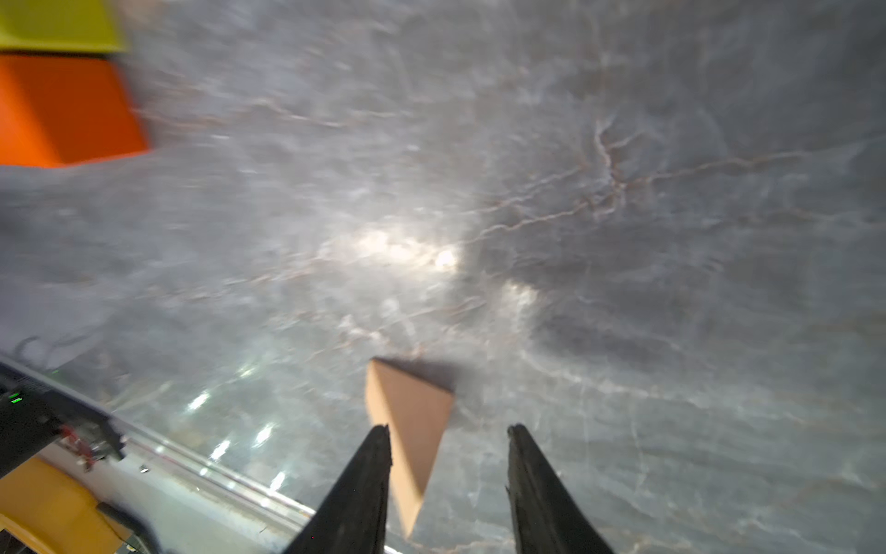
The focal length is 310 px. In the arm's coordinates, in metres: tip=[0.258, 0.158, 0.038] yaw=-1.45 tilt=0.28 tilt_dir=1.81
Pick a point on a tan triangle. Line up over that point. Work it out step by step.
Tan triangle: pixel (407, 405)
Where the gripper would land: (470, 363)
Error right in the picture ≈ -0.023 m
Error up in the picture ≈ -0.017 m
Picture right, in the arm's axes = (cos(yaw), sin(yaw)) = (cos(-1.45), sin(-1.45)) = (0.121, -0.993)
Picture up, in the arm's axes = (-sin(yaw), cos(yaw)) = (0.993, 0.121)
Move = error right * picture right + error up * picture up = -0.023 * (0.121, -0.993) + (-0.017) * (0.993, 0.121) = (-0.020, 0.021) m
New position = tip + move = (0.258, 0.158) + (-0.020, 0.021) = (0.238, 0.179) m
Length of the move = sqrt((-0.020)^2 + 0.021^2) = 0.029 m
Lined up already (within 0.02 m)? 0.029 >= 0.02, so no
